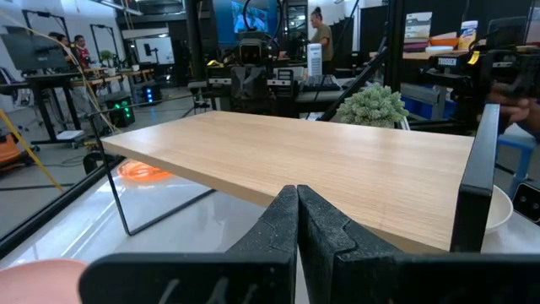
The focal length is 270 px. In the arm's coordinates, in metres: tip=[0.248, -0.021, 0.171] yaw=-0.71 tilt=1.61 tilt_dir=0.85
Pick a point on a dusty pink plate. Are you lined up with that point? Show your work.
Dusty pink plate: at (42, 281)
Going straight down, the gripper lands at: (300, 266)
Gap right in the image ≈ -0.281 m
Gap up in the image ≈ 0.149 m (measured in the arm's xy plane; from this camera angle, the point appears below the landing spot)
Image right, in the arm's axes = (cos(yaw), sin(yaw)) = (cos(-0.71), sin(-0.71)) = (0.758, -0.652)
Image up, in the arm's axes = (-sin(yaw), cos(yaw)) = (0.652, 0.758)
Move = gap right × image right + gap up × image up = -0.281 × (0.758, -0.652) + 0.149 × (0.652, 0.758) = (-0.116, 0.296) m
New position = tip + move = (0.248, -0.021) + (-0.116, 0.296) = (0.132, 0.275) m
Length of the move = √((-0.116)² + 0.296²) = 0.318 m
Lined up (within 0.02 m)? 0.318 ≥ 0.02, so no
